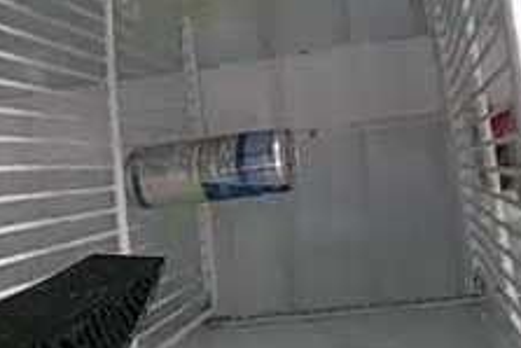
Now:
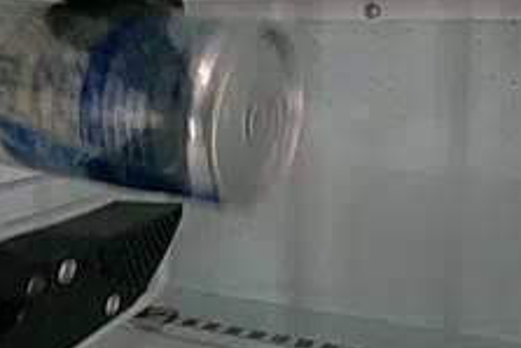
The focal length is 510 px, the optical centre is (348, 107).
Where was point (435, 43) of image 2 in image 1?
[348, 146]
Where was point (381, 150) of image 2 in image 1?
[329, 205]
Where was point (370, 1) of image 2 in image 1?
[311, 130]
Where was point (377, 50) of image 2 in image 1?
[319, 154]
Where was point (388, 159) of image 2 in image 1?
[333, 209]
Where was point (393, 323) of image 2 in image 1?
[349, 299]
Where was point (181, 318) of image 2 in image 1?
[232, 318]
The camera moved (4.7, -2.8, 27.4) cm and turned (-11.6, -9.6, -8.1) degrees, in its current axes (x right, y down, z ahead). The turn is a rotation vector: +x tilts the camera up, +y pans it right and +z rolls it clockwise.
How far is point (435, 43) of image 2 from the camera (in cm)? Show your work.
Match in image 1: (348, 146)
Lens distortion: small
Without the rotation = (348, 146) rotated by (11.6, 9.6, 8.1) degrees = (436, 48)
Parallax in y = 48 - 43 = 5 px, too small to triangulate
Depth by eye ≈ 27.5 cm
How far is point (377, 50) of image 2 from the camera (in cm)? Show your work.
Match in image 1: (319, 154)
Lens distortion: small
Without the rotation = (319, 154) rotated by (11.6, 9.6, 8.1) degrees = (406, 52)
Parallax in x = 406 - 377 = 29 px
Pixels from centre = 406 - 348 = 58 px
Depth = (focal length * move right - pixels from centre * move ahead) / parallax = (510 * 4.7 - 58 * 27.4) / 29 = (2397 - 1589.2) / 29 = 807.8 / 29 = 27.9 cm
